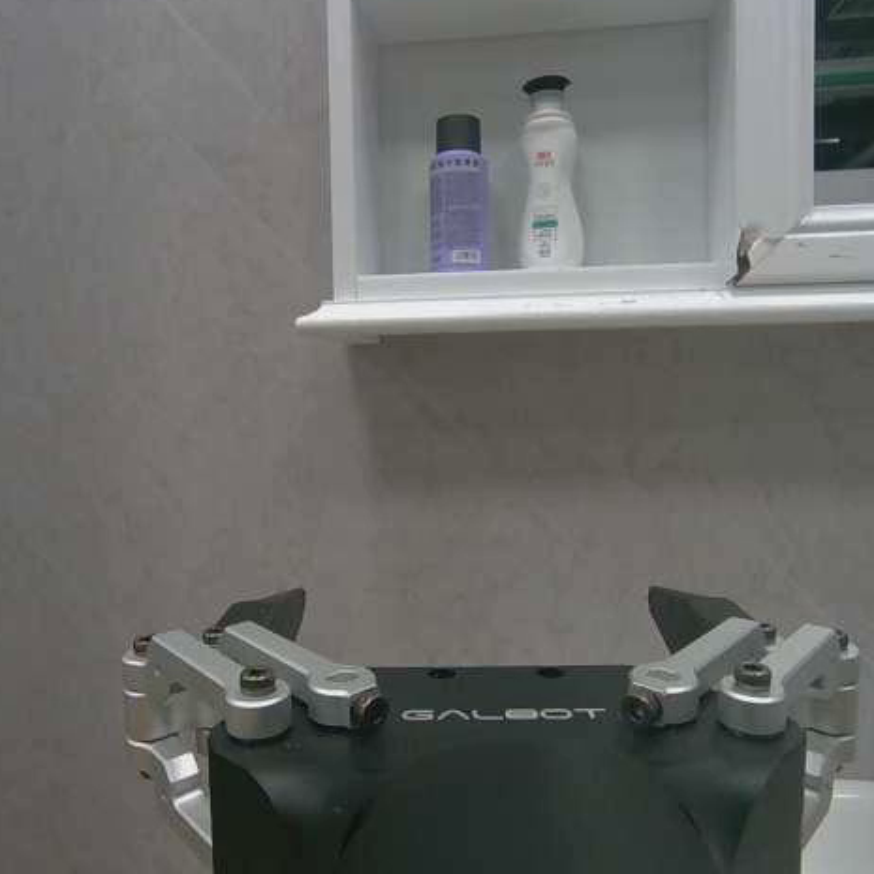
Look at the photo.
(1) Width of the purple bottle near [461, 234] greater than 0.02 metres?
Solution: Yes
